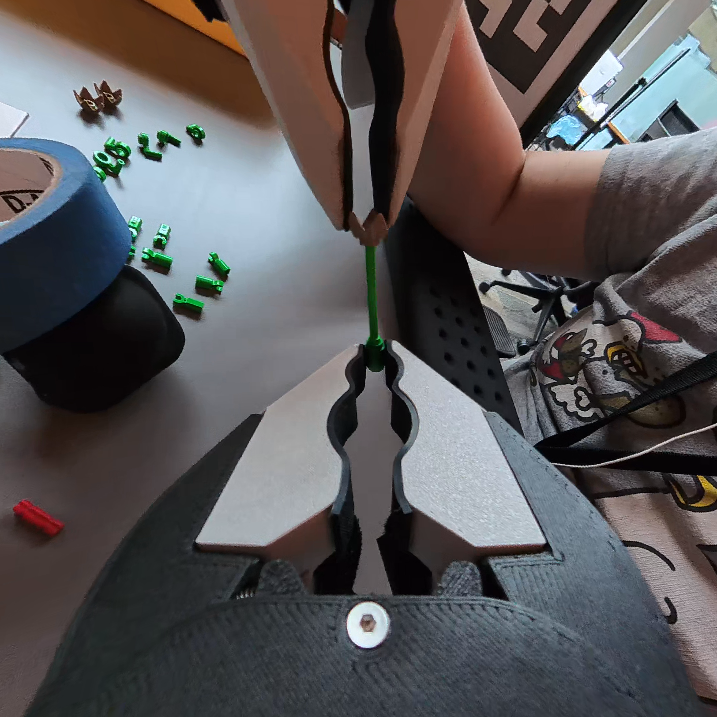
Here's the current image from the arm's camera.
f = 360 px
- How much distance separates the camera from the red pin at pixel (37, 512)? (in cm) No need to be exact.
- I'd say 12 cm.
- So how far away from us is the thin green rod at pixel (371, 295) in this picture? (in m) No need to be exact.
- Roughly 0.12 m from the viewpoint.
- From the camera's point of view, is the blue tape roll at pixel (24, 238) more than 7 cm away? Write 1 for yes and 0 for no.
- 1
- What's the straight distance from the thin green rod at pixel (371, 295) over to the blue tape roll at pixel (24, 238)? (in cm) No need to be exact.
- Best guess: 10 cm.
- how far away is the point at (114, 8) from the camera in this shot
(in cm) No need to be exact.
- The camera is 30 cm from the point at (114, 8).
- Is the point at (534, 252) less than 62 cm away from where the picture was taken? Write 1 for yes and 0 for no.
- 1
